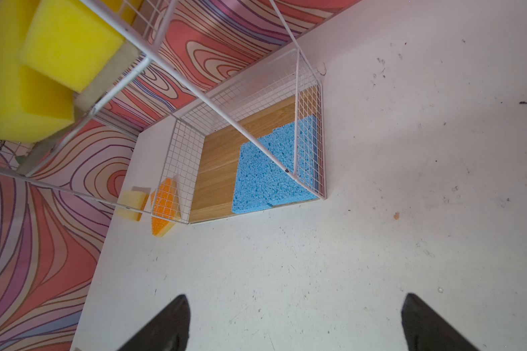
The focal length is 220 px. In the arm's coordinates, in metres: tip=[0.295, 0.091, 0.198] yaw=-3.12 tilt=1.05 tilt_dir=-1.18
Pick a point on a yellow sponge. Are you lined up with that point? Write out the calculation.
Yellow sponge: at (72, 43)
Going straight down, the gripper lands at: (384, 302)
Gap right in the image ≈ -0.083 m
Gap up in the image ≈ 0.120 m
Image right, in the arm's axes = (cos(yaw), sin(yaw)) = (cos(-3.12), sin(-3.12)) = (-1.000, -0.022)
Image up, in the arm's axes = (-sin(yaw), cos(yaw)) = (0.022, -1.000)
Move = gap right * image right + gap up * image up = -0.083 * (-1.000, -0.022) + 0.120 * (0.022, -1.000) = (0.086, -0.118) m
New position = tip + move = (0.295, 0.091) + (0.086, -0.118) = (0.381, -0.027) m
Distance to move = sqrt(0.086^2 + (-0.118)^2) = 0.146 m
Lined up (within 0.02 m)? 0.146 >= 0.02, so no
